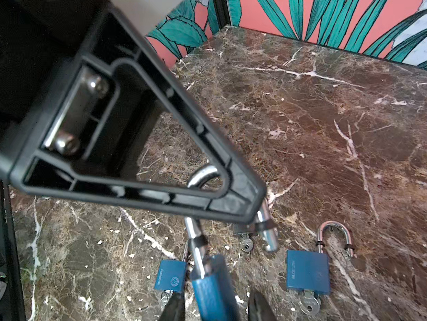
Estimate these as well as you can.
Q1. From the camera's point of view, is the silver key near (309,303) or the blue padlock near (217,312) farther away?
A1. Farther: the silver key

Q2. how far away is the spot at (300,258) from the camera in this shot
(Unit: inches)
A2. That's 10.1 in.

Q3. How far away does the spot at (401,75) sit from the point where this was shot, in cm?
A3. 40.2 cm, roughly.

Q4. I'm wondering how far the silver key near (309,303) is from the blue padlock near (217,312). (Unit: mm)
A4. It's about 209 mm.

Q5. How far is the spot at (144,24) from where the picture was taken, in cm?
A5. Somewhere near 11.6 cm.

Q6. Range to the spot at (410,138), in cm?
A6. Roughly 32.8 cm from the viewpoint.

